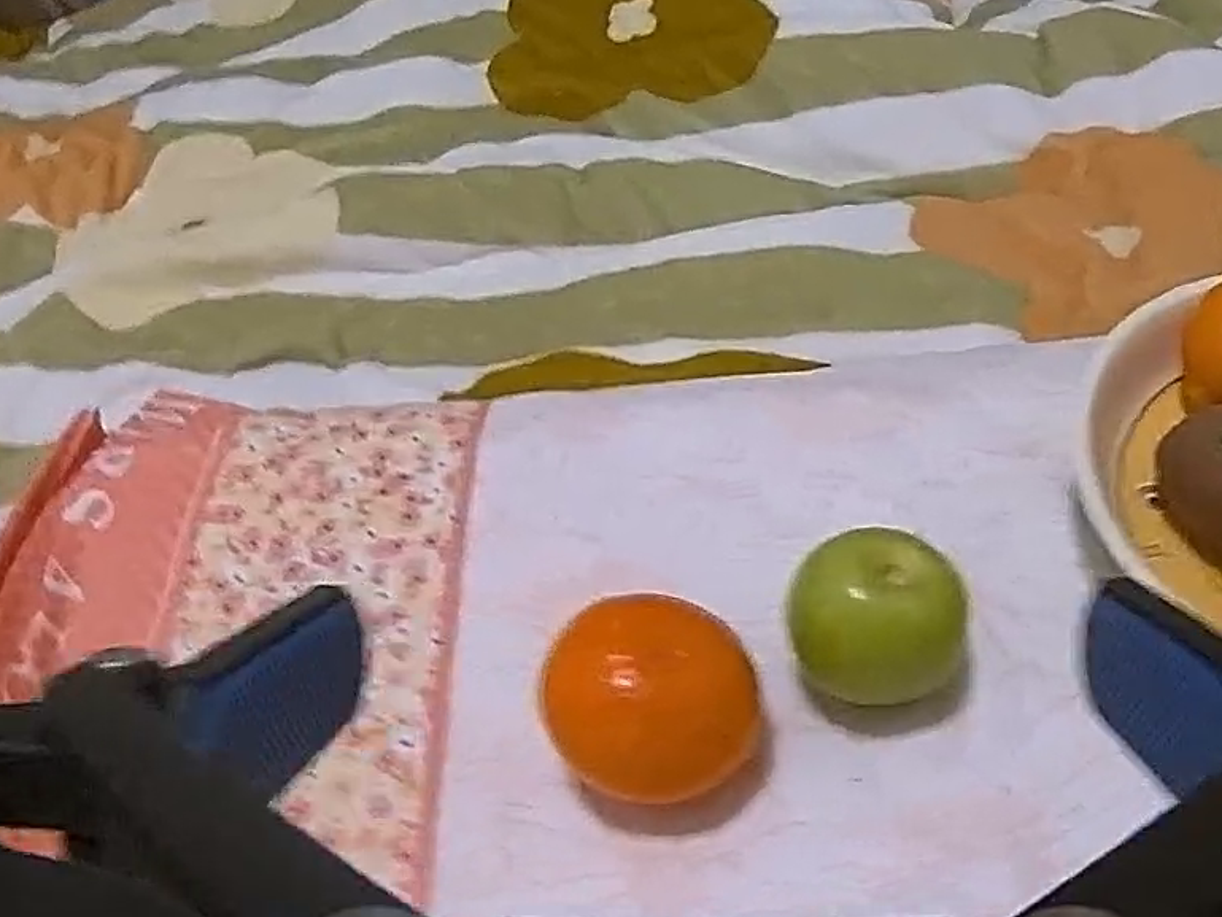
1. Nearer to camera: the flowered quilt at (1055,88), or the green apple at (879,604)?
The green apple.
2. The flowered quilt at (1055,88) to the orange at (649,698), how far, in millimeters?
735 millimeters.
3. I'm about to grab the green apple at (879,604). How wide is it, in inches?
2.0 inches.
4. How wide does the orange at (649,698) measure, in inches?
2.3 inches.
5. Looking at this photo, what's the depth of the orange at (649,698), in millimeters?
302 millimeters.
